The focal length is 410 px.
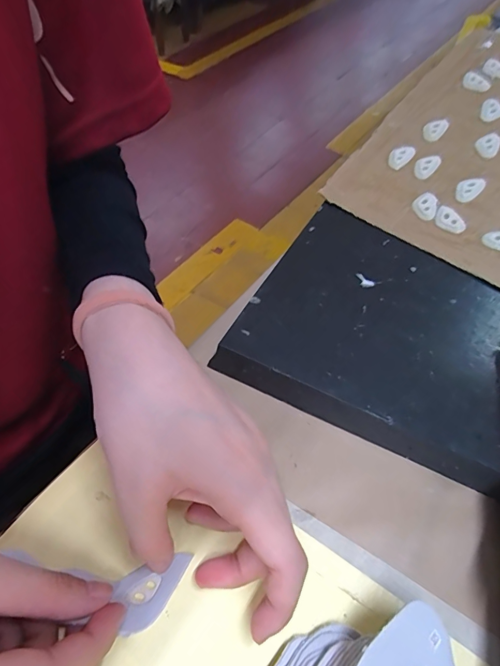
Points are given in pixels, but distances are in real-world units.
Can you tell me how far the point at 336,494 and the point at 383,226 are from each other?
8.39 inches

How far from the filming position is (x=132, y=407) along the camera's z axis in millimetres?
170

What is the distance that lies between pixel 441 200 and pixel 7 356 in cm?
33.3

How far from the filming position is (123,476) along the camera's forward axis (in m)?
0.164

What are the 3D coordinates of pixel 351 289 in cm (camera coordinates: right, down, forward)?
(6.9, -2.8, 28.9)

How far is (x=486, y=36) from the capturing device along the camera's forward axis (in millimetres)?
415

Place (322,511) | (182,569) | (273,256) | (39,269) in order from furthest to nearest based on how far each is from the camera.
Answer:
(273,256) > (39,269) > (322,511) > (182,569)

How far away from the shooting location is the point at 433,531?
20.7 cm

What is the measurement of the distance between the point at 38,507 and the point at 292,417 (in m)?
0.155

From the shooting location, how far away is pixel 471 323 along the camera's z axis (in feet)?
0.888

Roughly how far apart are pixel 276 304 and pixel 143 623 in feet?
0.642

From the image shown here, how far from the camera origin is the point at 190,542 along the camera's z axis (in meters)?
0.201

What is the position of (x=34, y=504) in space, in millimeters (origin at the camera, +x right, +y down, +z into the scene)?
(-118, 94, 206)

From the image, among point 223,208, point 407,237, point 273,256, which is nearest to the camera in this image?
point 407,237

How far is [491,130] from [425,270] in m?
0.143

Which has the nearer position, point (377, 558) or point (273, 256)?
point (377, 558)

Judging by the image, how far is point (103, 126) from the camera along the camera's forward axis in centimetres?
28.7

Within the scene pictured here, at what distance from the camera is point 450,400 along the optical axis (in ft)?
0.769

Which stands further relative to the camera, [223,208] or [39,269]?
[223,208]

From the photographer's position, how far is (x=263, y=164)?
1918mm

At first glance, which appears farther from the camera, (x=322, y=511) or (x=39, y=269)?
(x=39, y=269)

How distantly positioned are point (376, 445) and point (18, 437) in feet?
0.927

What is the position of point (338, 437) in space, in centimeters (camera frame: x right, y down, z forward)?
(5.3, 6.5, 24.3)
